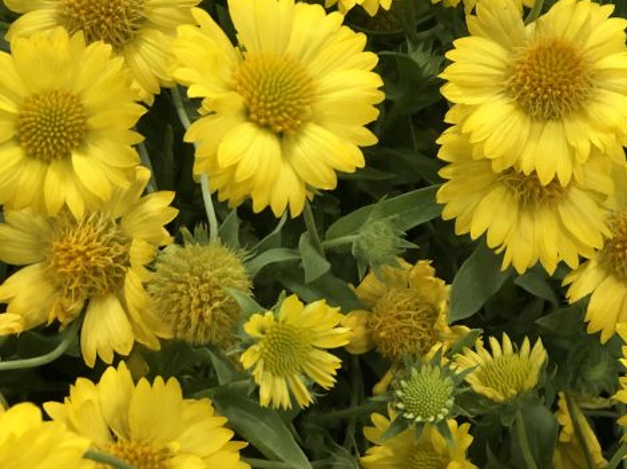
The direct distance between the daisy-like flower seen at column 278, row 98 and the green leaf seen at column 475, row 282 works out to 9 centimeters.
